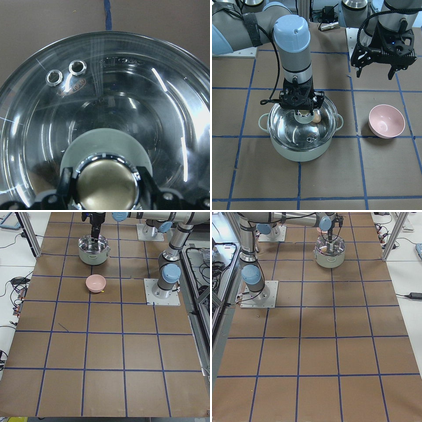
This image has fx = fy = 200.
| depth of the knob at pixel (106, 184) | 14 cm. |
